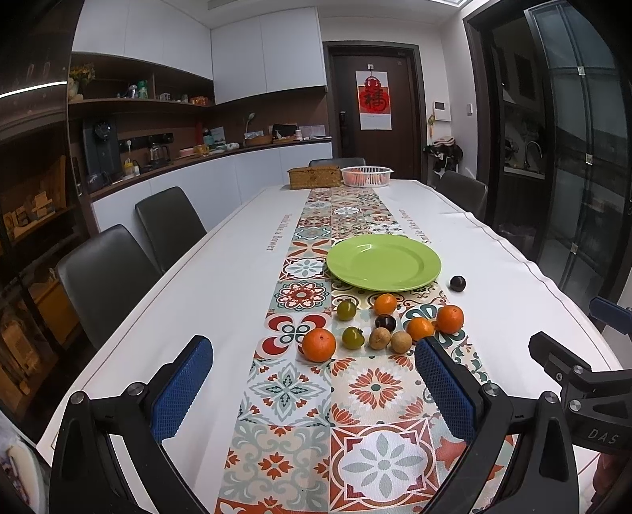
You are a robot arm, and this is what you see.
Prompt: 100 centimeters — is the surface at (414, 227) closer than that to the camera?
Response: yes

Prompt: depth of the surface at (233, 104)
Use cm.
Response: 193.2 centimeters

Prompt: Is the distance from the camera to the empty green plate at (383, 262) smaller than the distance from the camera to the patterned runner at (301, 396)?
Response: no

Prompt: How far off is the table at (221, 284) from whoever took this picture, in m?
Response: 0.459 meters

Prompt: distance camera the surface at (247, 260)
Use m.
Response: 0.543 meters

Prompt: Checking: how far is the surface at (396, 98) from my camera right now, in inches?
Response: 82.6 inches

